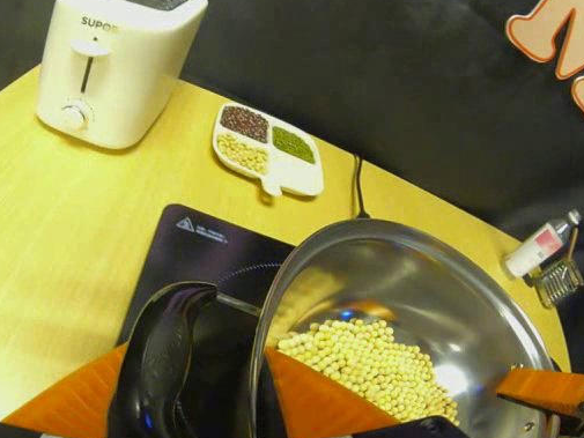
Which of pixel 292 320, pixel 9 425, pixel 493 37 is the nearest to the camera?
pixel 9 425

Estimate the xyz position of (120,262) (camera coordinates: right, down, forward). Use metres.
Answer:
(-0.129, 0.041, 0.259)

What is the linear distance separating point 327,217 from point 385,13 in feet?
1.064

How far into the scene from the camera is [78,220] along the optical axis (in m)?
0.261

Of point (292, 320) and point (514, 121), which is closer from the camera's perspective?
point (292, 320)

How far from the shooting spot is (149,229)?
296mm

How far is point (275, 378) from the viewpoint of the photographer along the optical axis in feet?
0.374

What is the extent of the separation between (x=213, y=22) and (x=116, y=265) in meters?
0.390

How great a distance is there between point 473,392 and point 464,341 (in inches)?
2.05

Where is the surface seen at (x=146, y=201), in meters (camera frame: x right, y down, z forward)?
(-0.132, -0.017, 0.316)

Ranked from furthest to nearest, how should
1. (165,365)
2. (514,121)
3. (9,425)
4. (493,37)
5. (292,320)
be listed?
1. (514,121)
2. (493,37)
3. (292,320)
4. (165,365)
5. (9,425)

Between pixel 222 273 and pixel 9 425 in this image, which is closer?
pixel 9 425

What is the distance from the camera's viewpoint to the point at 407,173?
2.110 ft

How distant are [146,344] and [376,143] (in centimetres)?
55.4

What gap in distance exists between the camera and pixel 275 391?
10.4 centimetres

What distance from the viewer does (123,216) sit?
29.0 cm

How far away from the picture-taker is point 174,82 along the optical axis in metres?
0.393

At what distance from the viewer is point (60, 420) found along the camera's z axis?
0.228 feet

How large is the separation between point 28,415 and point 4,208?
23.1cm

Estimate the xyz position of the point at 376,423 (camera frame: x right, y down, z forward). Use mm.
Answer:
(27, 63, 85)

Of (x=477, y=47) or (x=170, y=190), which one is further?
(x=477, y=47)

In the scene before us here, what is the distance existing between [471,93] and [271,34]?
0.329m

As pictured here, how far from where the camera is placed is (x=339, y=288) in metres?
0.229
